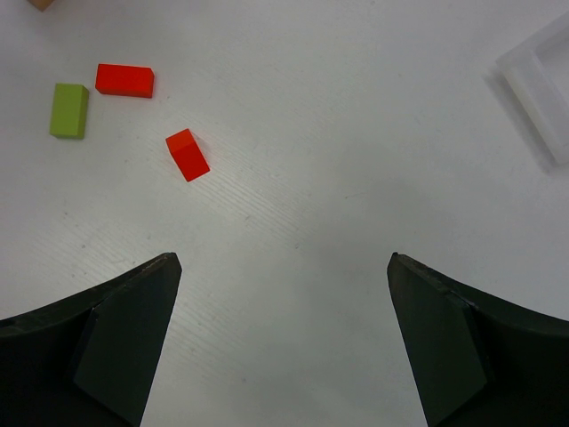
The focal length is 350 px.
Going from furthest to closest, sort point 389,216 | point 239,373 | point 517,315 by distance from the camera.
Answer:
1. point 389,216
2. point 239,373
3. point 517,315

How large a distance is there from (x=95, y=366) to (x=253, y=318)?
24.6 cm

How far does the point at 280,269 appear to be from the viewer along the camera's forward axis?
0.329 meters

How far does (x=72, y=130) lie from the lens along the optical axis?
12.59 inches

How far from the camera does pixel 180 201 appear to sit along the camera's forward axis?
1.085 feet

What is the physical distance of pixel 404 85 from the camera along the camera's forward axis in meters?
0.358

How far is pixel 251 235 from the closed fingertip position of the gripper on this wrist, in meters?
0.184

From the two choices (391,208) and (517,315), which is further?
(391,208)

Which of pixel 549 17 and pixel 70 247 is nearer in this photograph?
pixel 70 247

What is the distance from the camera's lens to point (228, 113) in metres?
0.343

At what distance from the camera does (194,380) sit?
0.313 metres

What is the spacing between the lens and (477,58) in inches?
14.46

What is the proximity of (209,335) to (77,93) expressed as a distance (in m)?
0.256

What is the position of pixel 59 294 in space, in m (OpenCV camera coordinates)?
(-0.202, 0.074, 0.314)

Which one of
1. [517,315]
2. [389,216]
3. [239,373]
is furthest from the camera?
[389,216]

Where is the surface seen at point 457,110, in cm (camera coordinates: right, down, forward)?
(18.2, -10.5, 35.9)

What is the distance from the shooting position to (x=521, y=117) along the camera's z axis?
363 millimetres

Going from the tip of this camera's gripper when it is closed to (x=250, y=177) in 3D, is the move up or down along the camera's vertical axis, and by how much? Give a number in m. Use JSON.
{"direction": "up", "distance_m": 0.054}

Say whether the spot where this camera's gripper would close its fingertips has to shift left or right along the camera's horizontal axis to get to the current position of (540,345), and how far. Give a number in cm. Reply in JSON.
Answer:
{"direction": "right", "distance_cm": 4.4}

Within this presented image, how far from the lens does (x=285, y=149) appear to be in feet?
1.124

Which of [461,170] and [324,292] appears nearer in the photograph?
[324,292]

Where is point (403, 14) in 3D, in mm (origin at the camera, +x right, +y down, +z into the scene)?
(129, -209, 367)

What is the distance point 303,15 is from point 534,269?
34.8 centimetres

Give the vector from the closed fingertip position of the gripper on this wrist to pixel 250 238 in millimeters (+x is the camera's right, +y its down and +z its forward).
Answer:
(-29, 4, 182)

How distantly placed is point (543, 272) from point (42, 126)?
0.510 metres

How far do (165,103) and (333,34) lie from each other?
185mm
